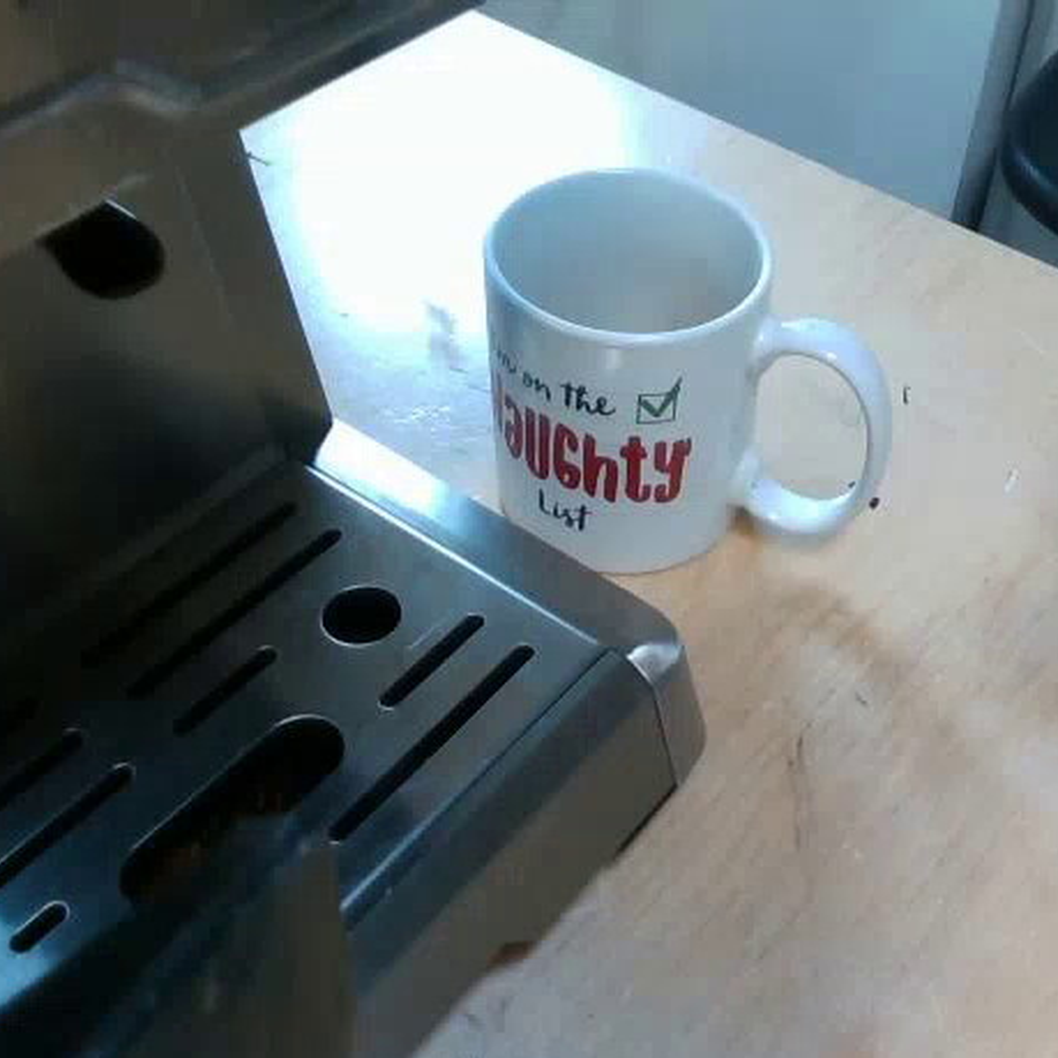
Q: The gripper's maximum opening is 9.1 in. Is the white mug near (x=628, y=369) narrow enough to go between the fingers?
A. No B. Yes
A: B.
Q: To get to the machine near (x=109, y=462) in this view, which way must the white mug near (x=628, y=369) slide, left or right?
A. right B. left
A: B.
